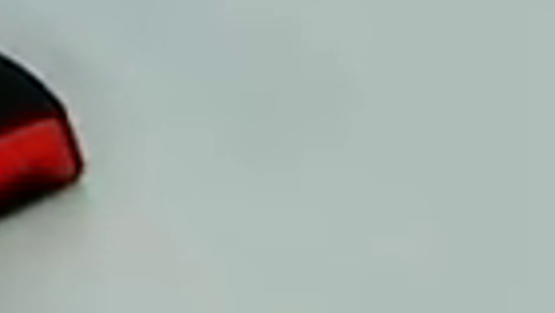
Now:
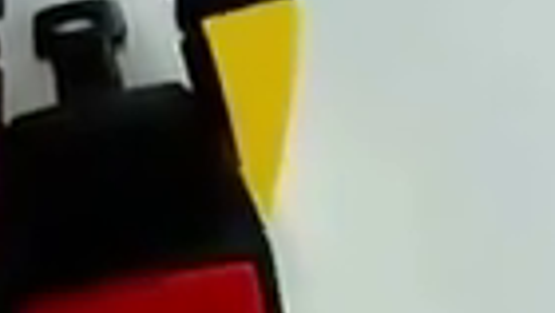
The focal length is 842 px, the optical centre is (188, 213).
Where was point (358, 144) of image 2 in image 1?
[110, 64]
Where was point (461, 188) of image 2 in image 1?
[177, 74]
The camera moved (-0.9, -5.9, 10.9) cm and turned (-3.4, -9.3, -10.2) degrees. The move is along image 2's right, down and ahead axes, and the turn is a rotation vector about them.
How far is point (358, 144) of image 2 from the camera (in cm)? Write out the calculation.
Same point in image 1: (110, 64)
Lens distortion: small
With the camera's turn undone = (110, 64) rotated by (3.4, 9.3, 10.2) degrees = (279, 12)
Disparity in y = 12 - 144 = -132 px
Pixels from centre = 12 - 213 = -201 px
Depth = (focal length * move down - pixels from centre * move ahead) / disparity = (842 * (-5.9) - (-201) * 10.9) / (-132) = (-4967.8 - (-2190.9)) / (-132) = -2776.9 / (-132) = 21.0 cm
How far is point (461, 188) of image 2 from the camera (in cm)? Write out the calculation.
Same point in image 1: (177, 74)
Lens distortion: too large to triangulate
Estimated depth: about 19.4 cm
